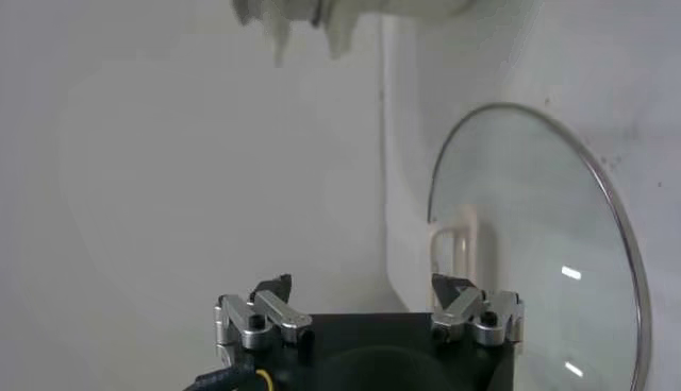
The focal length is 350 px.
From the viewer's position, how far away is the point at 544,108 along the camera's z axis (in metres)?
0.255

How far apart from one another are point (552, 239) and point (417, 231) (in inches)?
10.54

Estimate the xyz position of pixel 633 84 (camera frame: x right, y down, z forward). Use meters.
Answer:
(0.160, -0.063, 0.192)

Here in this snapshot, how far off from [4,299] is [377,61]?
2.550 feet

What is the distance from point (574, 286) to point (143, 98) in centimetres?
63.8

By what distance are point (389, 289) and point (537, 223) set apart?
19.53 inches

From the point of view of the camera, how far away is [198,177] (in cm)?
61.9

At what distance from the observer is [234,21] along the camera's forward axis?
0.576 meters

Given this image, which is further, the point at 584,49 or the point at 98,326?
the point at 98,326

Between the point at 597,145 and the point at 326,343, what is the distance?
20.3 centimetres

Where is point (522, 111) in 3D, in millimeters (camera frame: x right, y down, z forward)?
(143, -70, 278)

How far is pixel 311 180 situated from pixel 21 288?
54.0 cm

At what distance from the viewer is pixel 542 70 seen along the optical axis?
0.254m

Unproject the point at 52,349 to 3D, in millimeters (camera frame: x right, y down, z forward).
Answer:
(-537, 277, 638)

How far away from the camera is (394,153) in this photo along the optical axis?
607mm

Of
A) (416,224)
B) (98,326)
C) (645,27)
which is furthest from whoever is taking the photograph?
(98,326)

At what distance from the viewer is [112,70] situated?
0.558m

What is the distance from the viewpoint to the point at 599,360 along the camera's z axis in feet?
0.741

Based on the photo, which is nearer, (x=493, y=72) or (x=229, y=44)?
(x=493, y=72)

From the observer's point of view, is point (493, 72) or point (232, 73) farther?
point (232, 73)

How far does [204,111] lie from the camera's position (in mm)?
597

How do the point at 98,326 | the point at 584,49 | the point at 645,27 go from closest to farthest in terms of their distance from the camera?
the point at 645,27
the point at 584,49
the point at 98,326

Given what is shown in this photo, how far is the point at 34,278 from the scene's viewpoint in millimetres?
606
